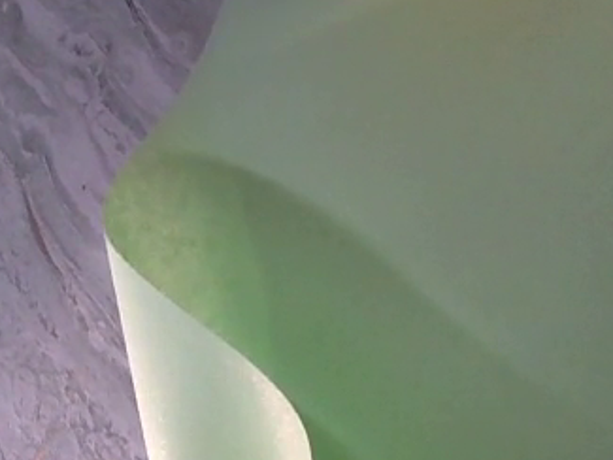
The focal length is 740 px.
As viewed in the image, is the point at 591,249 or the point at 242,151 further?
the point at 242,151

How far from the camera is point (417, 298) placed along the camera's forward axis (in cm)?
11.2

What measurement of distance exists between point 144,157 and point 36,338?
0.055 metres

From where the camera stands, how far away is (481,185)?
106 mm

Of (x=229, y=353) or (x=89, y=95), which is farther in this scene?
(x=89, y=95)

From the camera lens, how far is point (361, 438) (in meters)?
0.115

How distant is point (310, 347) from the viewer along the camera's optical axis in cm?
12.3

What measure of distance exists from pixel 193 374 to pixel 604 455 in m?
0.075

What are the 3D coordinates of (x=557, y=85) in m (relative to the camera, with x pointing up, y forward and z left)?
(0.019, 0.100, -0.034)

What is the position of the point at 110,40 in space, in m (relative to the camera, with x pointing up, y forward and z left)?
(0.041, 0.162, 0.043)

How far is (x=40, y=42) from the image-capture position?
17.7cm

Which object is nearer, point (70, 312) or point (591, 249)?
point (591, 249)

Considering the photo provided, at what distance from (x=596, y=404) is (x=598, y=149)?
1.32 inches

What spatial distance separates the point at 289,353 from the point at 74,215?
0.225ft

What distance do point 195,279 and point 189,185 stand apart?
0.059ft

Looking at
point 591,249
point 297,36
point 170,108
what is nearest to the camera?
point 591,249

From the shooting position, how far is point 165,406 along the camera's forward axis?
143mm

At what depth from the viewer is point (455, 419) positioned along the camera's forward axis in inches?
4.22

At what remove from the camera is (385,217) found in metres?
0.116

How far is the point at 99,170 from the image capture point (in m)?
0.162

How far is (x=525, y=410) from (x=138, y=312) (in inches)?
3.22

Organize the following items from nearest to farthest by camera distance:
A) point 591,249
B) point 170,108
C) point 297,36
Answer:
point 591,249 → point 297,36 → point 170,108

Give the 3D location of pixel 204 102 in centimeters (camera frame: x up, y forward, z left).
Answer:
(2.4, 14.2, 1.9)
